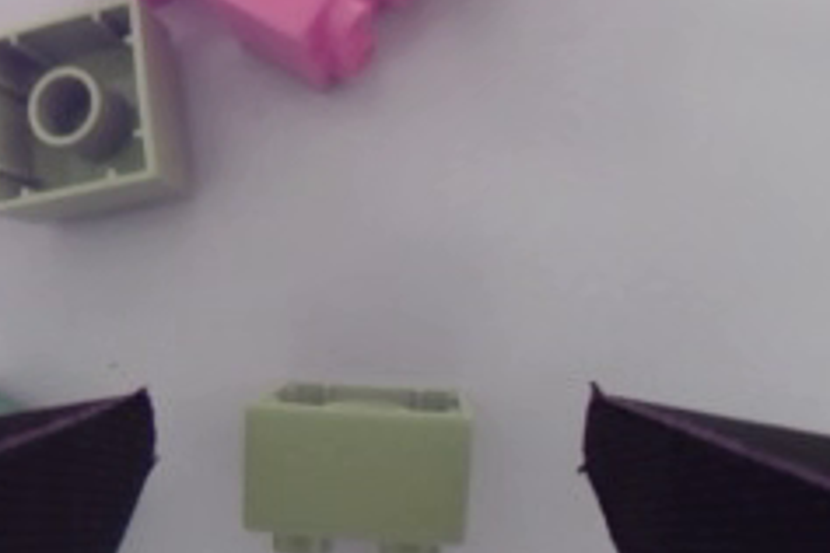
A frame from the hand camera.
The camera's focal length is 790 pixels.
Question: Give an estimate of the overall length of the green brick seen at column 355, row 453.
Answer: 30 millimeters.

